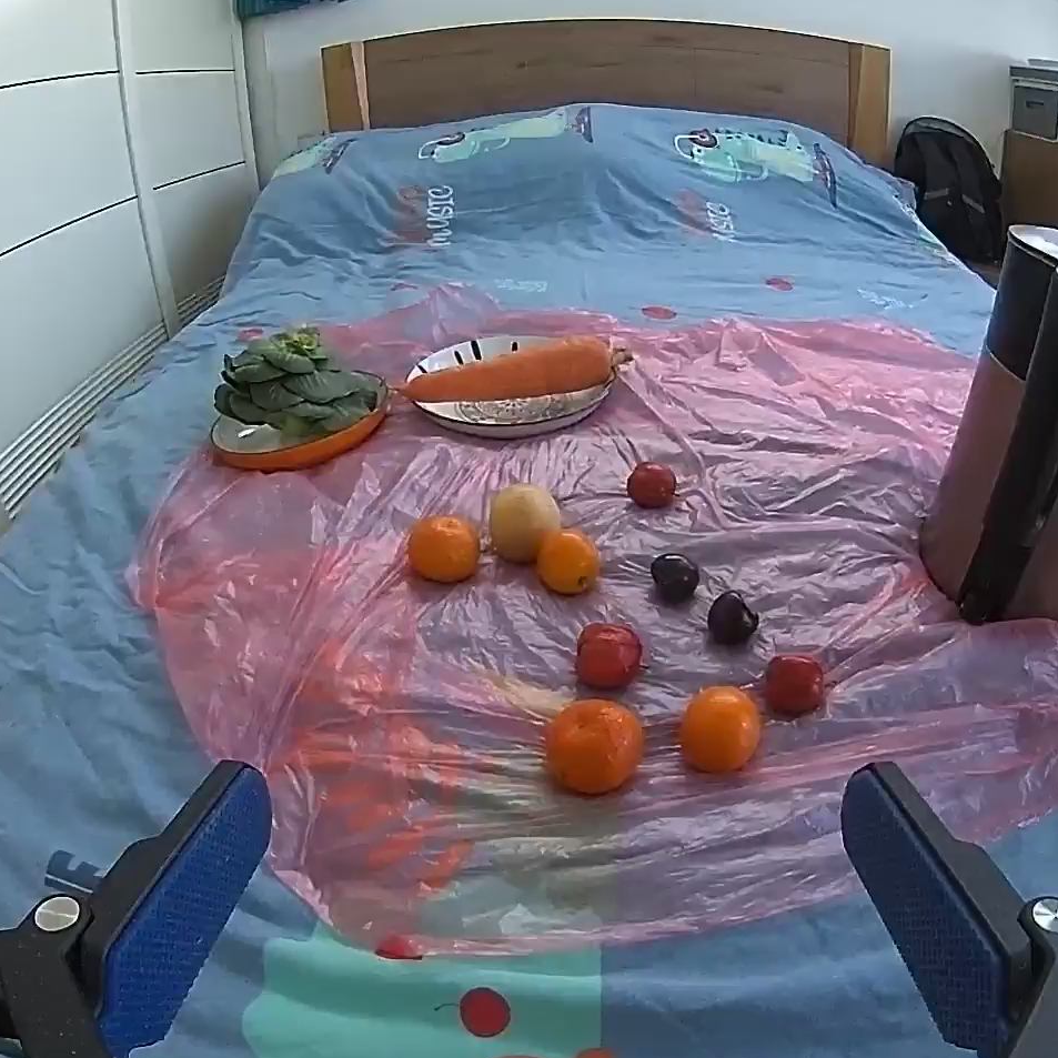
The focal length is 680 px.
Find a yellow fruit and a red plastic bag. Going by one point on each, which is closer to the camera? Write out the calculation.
Yellow fruit: pixel (524, 510), depth ~ 42.6 cm
Red plastic bag: pixel (389, 701), depth ~ 34.9 cm
Depths: 34.9 < 42.6
Closer: red plastic bag
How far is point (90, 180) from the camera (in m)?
0.926
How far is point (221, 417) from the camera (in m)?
0.603
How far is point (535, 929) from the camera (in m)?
0.257
